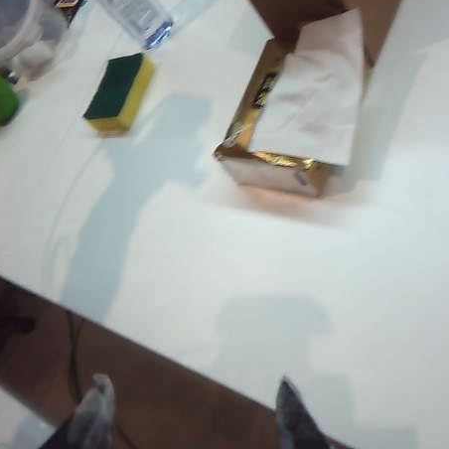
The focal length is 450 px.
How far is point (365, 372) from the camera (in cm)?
32.7
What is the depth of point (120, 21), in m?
0.633
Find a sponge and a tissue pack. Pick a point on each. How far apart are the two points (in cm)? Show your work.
Sponge: at (113, 106), depth ≈ 60.6 cm
Tissue pack: at (304, 175), depth ≈ 37.7 cm
Gap across the image ≈ 24.8 cm
Depth gap = 60.6 - 37.7 = 22.9 cm
Straight-line distance = √(gap across the image² + depth gap²) = √(24.8² + 22.9²) = 33.8 cm
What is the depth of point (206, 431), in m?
1.173
